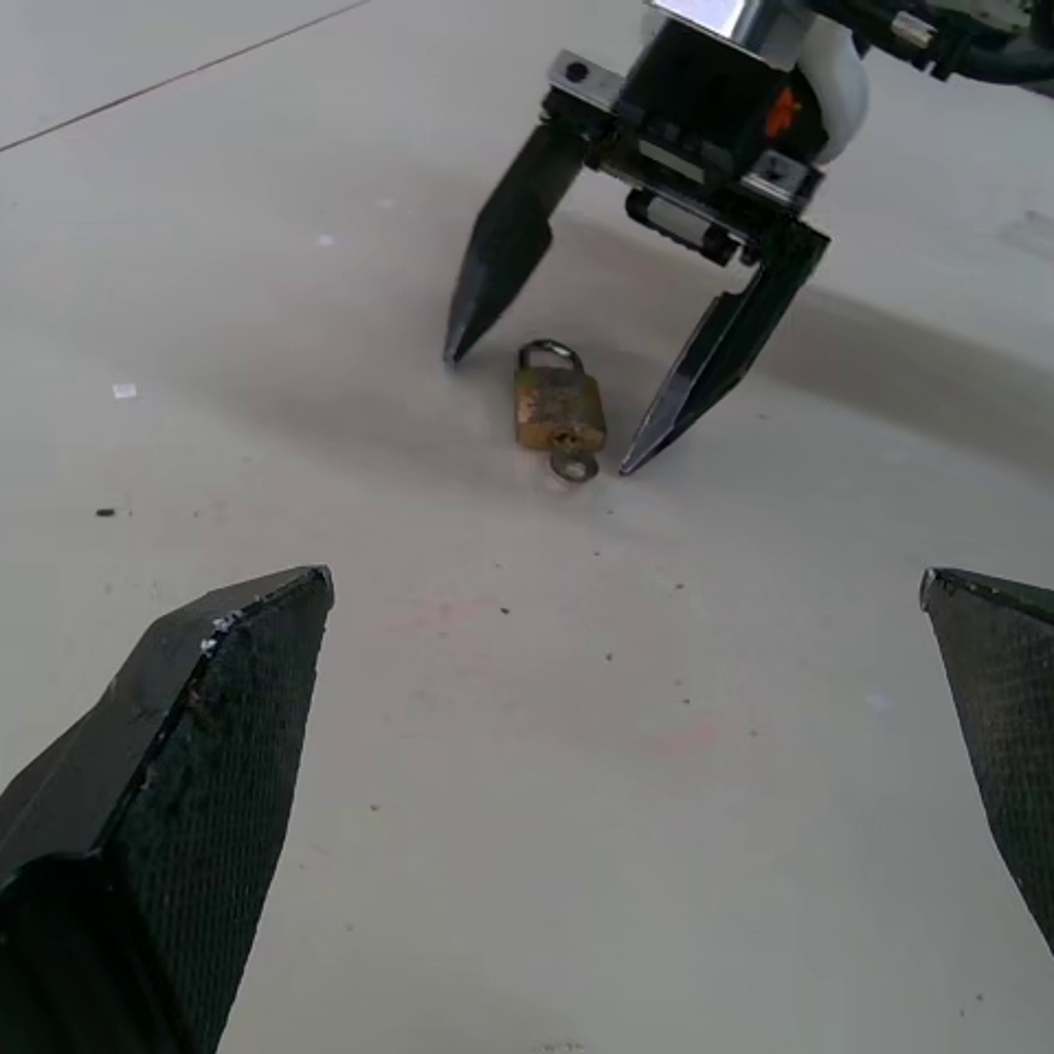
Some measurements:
* **the brass padlock at pixel (x=561, y=418) measured width:** 2.3 centimetres
* **depth at the brass padlock at pixel (x=561, y=418):** 22.7 centimetres
